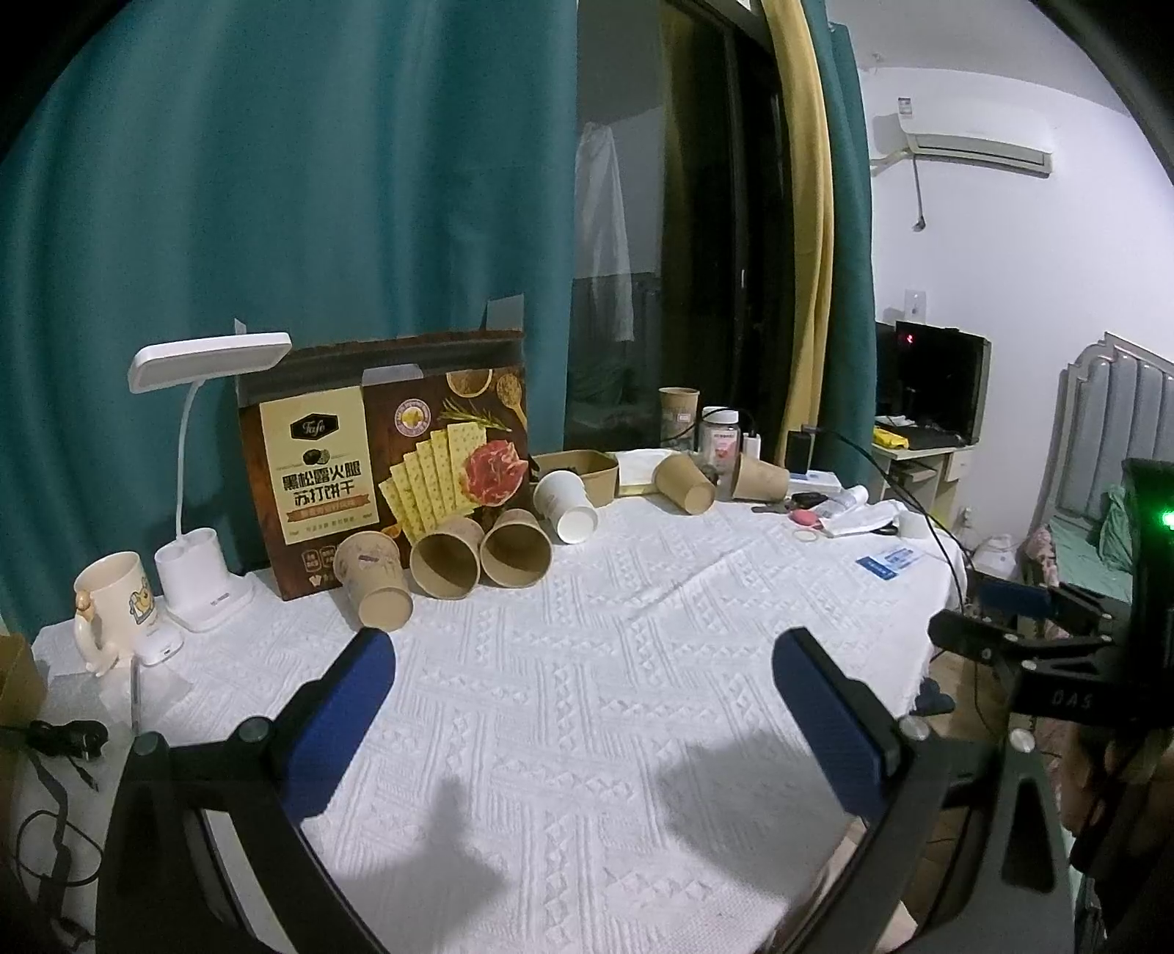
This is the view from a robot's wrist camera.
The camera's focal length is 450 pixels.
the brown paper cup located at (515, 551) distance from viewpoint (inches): 20.1
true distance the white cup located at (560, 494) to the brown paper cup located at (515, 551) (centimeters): 10.2
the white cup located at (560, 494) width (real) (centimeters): 5.9
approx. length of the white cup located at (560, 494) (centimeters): 9.9
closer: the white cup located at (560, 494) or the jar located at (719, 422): white cup
